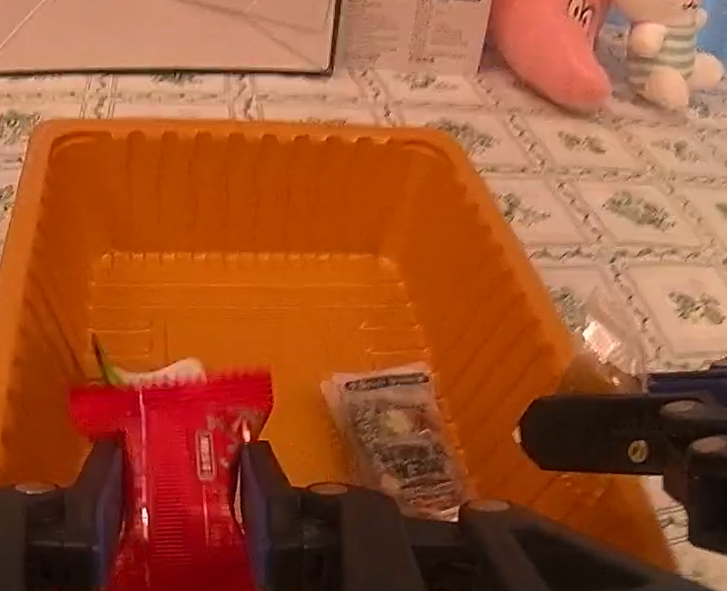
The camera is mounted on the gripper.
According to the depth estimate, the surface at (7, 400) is 20.6 cm from the camera.
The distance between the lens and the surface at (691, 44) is 60.1 cm.
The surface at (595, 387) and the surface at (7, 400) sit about 17.1 cm from each other.
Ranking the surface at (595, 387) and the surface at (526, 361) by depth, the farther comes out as the surface at (526, 361).
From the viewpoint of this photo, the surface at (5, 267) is 24.5 cm away.
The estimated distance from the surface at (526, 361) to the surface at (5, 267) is 20.2 cm.
